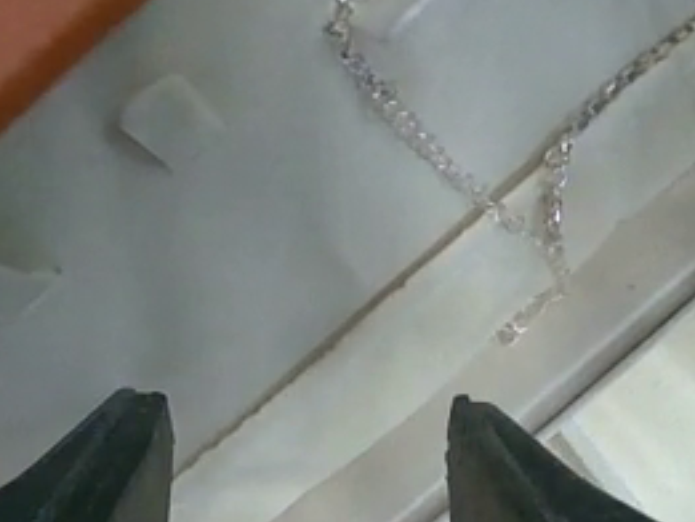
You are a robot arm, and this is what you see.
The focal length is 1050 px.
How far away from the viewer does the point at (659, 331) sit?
approximately 227 mm
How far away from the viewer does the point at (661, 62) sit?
approximately 181 mm
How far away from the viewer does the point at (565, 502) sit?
approximately 102 mm
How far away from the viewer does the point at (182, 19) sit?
approximately 98 mm
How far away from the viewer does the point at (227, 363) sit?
approximately 164 mm
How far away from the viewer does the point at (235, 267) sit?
approximately 142 mm
